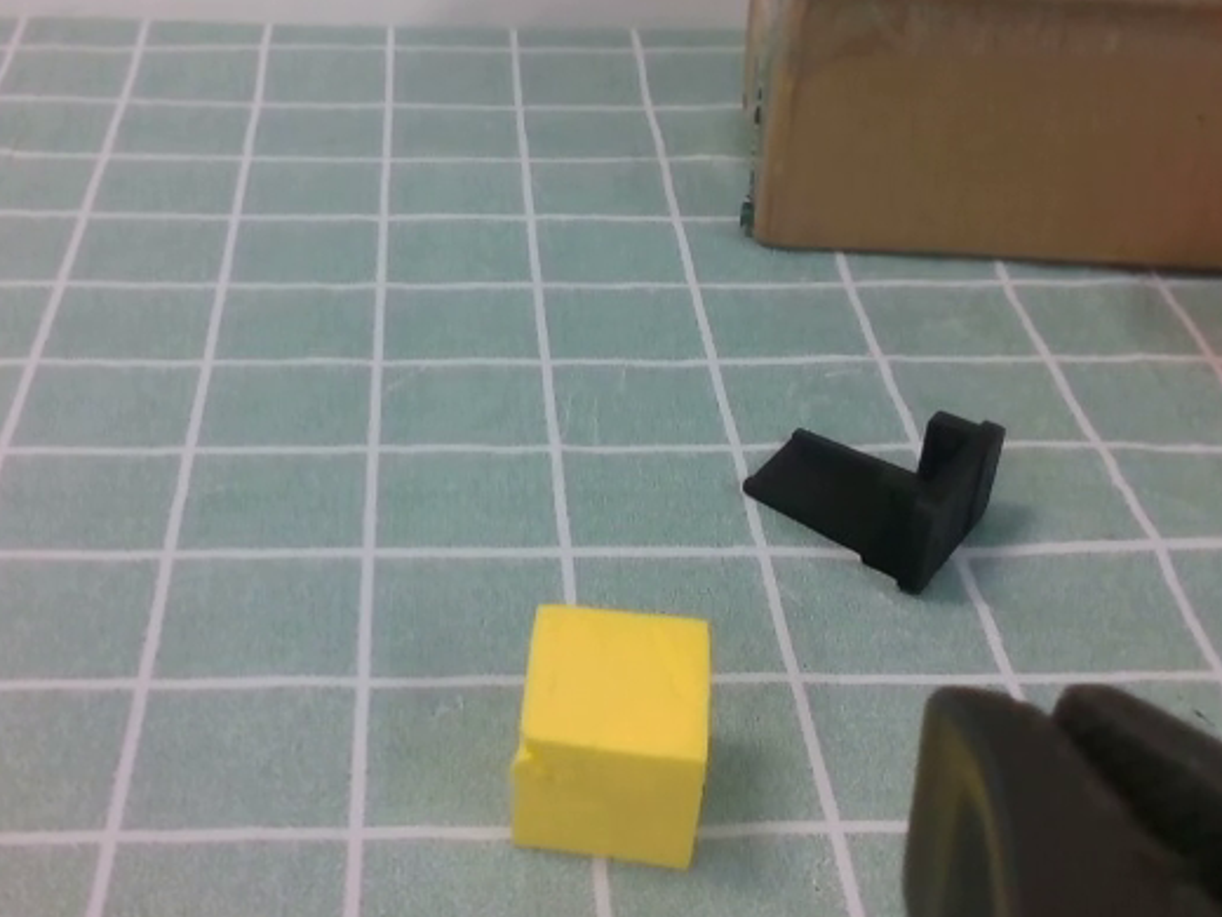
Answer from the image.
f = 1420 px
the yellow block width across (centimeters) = 3.4
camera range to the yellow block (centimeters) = 26.0
